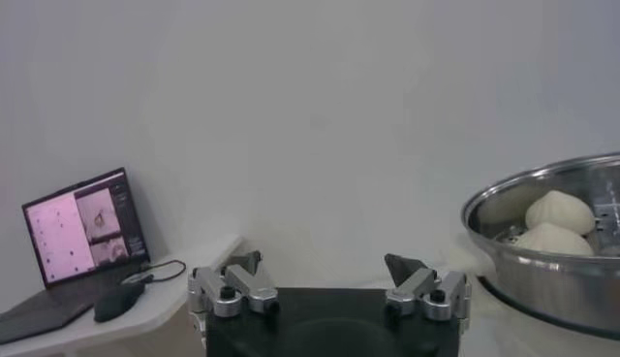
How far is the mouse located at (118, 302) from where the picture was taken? 54.4 centimetres
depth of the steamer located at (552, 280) 27.8 centimetres
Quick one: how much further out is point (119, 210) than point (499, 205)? 35.7 centimetres
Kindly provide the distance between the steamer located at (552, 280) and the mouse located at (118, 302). 61.8 centimetres
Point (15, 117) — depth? 86.9 centimetres
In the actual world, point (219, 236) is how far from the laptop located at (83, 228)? 37.7 centimetres
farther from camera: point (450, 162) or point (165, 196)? Point (165, 196)
